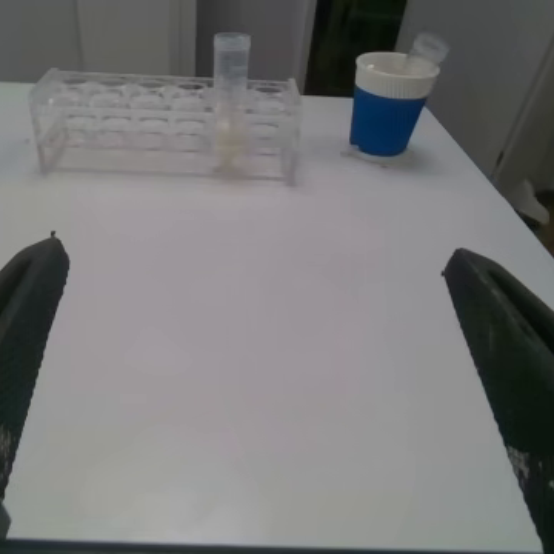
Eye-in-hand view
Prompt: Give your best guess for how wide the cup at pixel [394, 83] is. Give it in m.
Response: Around 0.063 meters, I'd say.

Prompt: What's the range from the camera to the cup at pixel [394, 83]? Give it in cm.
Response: About 45.5 centimeters.

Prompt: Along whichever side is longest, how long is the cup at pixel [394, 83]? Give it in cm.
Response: Somewhere around 10.2 centimeters.

